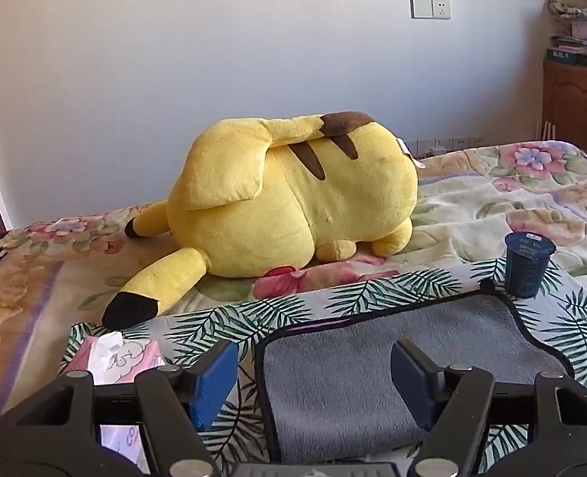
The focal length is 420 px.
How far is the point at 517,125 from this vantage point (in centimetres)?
162.1

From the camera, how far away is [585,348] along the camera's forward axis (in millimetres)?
362

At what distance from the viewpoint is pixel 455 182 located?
0.823 metres

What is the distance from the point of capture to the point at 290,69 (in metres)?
1.461

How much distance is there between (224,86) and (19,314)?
1.171 metres

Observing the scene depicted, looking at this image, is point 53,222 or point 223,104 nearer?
point 53,222

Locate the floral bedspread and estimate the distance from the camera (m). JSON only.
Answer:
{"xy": [563, 212], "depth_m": 0.679}

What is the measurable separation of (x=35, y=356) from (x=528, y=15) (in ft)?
6.523

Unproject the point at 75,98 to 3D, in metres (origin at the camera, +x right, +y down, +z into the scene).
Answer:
(-0.851, -0.545, 1.387)

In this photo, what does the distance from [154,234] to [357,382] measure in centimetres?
48.5

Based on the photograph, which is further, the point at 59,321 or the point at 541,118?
the point at 541,118

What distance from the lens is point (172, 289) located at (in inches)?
20.53

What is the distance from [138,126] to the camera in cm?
148.2

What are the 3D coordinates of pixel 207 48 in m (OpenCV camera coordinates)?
(-0.319, -0.693, 1.388)

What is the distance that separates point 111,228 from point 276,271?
0.406 metres

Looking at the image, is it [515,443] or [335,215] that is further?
[335,215]

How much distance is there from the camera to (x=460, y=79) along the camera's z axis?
1.523 m

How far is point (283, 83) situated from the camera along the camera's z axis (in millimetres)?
1481
